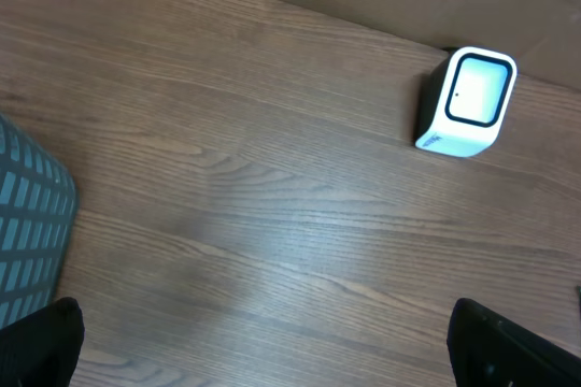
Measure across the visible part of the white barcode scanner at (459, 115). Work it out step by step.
True span ≈ 13.8 cm
Edge pixels: (450, 155), (477, 48)
Apparent span = √((477 − 450)² + (155 − 48)²) = 110 px
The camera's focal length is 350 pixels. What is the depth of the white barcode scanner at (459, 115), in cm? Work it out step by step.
Distance = focal length × true span ÷ apparent span = 350 × 13.8 ÷ 110 = 43.9 cm
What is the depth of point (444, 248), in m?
0.484
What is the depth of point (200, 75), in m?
0.493
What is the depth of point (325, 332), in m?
0.454
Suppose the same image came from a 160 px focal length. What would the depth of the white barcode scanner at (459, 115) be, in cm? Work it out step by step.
Distance = focal length × true span ÷ apparent span = 160 × 13.8 ÷ 110 = 20.1 cm
